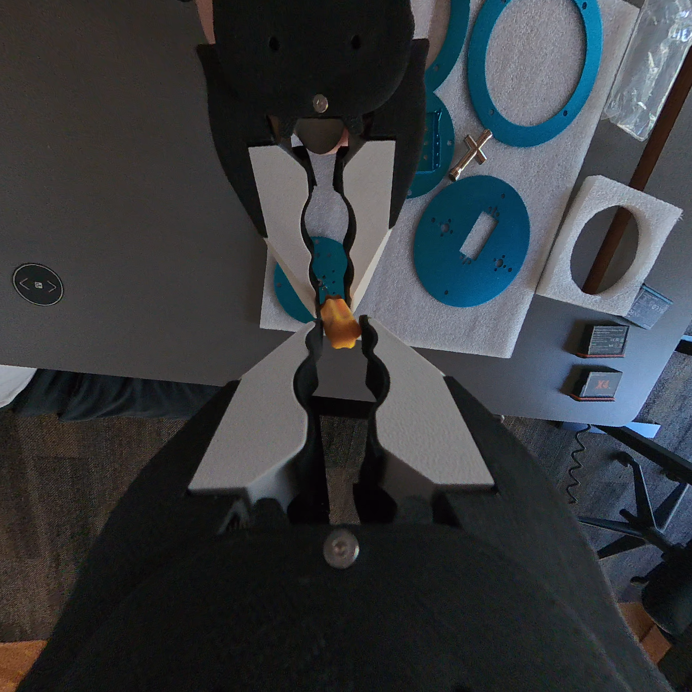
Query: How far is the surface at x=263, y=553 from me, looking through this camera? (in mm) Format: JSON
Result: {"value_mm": 49}
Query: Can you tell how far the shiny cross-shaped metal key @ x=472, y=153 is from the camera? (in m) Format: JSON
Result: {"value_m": 0.248}
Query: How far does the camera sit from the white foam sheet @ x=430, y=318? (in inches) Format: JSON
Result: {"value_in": 11.9}
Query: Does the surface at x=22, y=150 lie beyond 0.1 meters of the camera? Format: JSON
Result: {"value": true}
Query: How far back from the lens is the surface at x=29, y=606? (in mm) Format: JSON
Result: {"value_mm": 1218}
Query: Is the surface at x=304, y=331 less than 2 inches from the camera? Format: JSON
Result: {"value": false}
